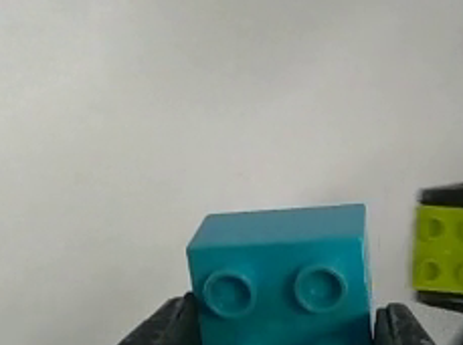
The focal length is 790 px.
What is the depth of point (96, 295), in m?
0.393
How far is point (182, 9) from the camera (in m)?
0.426
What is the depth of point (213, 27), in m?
0.441
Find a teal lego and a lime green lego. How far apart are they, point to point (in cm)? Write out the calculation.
Teal lego: at (282, 277), depth ~ 13.9 cm
Lime green lego: at (457, 239), depth ~ 28.8 cm
Gap across the image ~ 5.9 cm
Depth gap = 28.8 - 13.9 = 14.9 cm
Total distance = sqrt(gap across the image**2 + depth gap**2) = sqrt(5.9**2 + 14.9**2) = 16.0 cm
